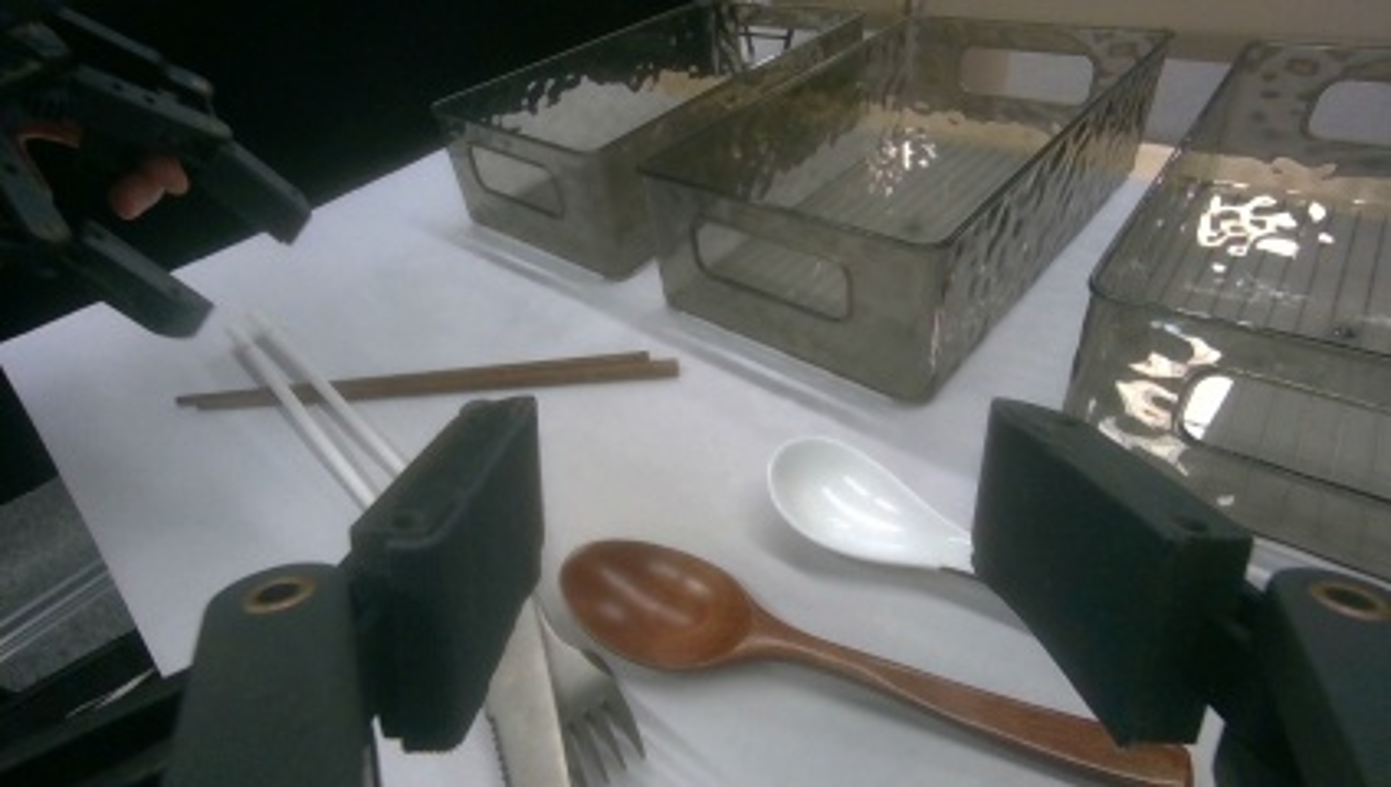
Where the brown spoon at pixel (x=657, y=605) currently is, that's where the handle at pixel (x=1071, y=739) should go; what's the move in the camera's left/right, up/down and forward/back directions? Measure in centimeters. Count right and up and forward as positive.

(-11.1, +2.6, +3.4)

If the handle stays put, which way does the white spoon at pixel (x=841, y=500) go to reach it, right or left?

right

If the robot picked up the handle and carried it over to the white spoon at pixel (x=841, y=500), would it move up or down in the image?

up

